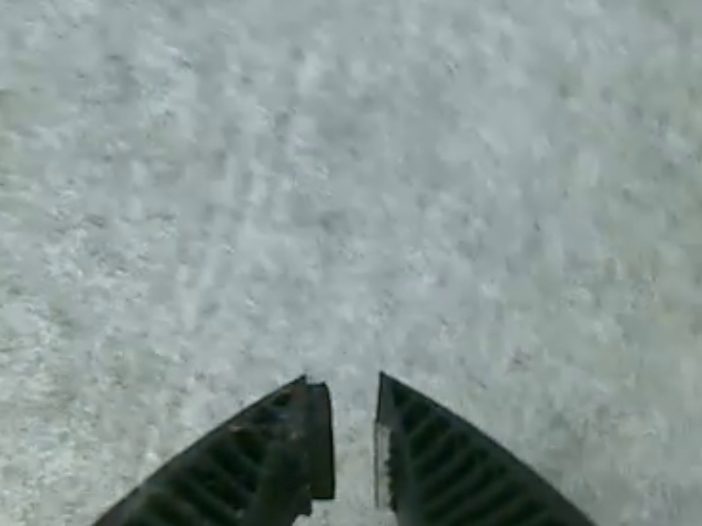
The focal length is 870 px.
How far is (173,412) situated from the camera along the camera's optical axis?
253 mm

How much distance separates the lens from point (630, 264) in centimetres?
25.5

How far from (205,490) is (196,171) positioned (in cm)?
14.3

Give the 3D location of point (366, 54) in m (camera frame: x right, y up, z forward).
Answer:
(0.004, 0.056, 0.233)

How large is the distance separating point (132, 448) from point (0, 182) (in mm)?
83

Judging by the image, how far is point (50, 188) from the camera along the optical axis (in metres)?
0.23

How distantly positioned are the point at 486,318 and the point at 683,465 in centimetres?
8.5

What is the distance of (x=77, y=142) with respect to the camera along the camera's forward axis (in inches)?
9.13

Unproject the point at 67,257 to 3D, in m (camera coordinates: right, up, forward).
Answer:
(-0.076, 0.001, 0.239)

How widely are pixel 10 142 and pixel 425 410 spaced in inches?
6.03

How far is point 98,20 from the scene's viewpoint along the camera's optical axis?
0.738 ft

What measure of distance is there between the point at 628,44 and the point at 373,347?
4.37 inches

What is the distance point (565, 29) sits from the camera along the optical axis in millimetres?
236

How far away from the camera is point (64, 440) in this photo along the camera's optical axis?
0.25 metres

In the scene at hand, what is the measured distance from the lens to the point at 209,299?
0.25 m

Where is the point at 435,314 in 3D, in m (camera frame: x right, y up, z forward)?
(0.025, -0.015, 0.253)

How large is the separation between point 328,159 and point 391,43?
3.5 cm

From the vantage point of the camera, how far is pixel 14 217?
23.5cm
